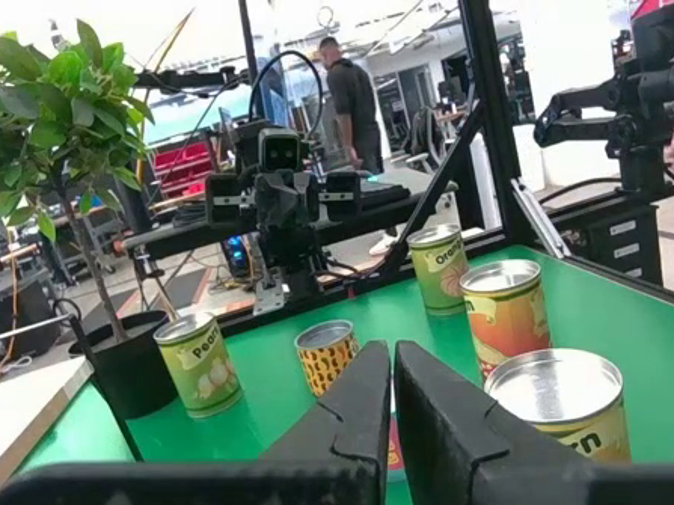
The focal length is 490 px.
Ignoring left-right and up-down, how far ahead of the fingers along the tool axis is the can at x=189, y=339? about 36.8 centimeters
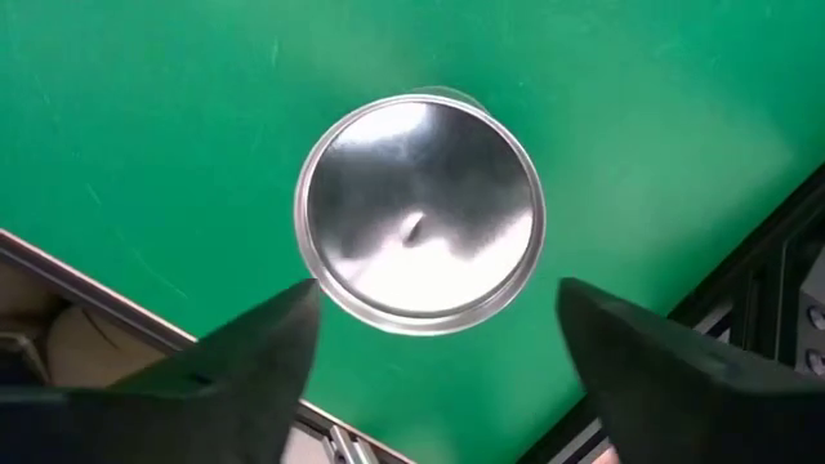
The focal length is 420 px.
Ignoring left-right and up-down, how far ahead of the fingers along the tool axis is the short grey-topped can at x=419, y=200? about 1.9 centimeters
